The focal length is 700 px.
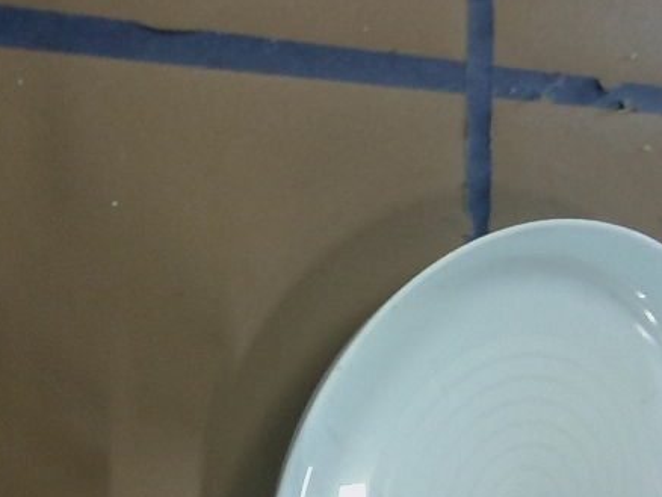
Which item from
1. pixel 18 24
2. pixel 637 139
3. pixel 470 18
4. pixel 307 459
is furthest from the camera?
pixel 637 139

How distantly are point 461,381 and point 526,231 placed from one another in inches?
1.88

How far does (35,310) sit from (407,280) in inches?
3.99

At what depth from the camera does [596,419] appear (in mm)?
232

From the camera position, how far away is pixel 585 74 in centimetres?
23.4

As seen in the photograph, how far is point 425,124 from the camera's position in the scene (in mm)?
208

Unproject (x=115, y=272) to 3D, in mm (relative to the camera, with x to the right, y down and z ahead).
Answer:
(-53, 6, 171)

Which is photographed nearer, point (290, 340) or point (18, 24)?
point (18, 24)

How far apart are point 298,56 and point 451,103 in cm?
5.0

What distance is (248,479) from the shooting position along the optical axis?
18.7cm

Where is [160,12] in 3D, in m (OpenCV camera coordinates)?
(-0.043, -0.059, 0.175)

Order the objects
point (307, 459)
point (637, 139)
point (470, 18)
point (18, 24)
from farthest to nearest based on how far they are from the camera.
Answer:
point (637, 139)
point (470, 18)
point (307, 459)
point (18, 24)

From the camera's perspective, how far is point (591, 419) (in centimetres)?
23.1

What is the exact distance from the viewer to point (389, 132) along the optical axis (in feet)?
0.666

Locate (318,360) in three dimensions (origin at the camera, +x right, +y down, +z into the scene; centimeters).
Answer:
(-0.4, 3.1, 19.5)

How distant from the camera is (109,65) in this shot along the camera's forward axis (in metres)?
0.170

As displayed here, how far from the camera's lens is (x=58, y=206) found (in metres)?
0.166

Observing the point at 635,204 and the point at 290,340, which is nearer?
the point at 290,340

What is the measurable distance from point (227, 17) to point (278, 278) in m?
0.070

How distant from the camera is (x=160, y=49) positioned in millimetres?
175

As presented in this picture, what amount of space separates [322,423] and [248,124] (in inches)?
3.18

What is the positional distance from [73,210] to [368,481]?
107 mm
